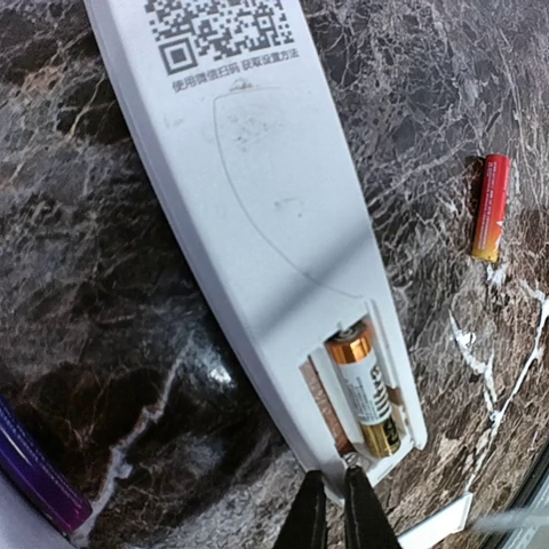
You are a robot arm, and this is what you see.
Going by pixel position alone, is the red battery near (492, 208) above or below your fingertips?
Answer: above
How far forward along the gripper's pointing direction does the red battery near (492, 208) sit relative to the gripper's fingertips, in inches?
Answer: 3.0 in
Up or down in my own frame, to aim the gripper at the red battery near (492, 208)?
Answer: up
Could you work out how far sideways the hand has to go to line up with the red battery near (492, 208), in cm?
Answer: right by 6.0 cm
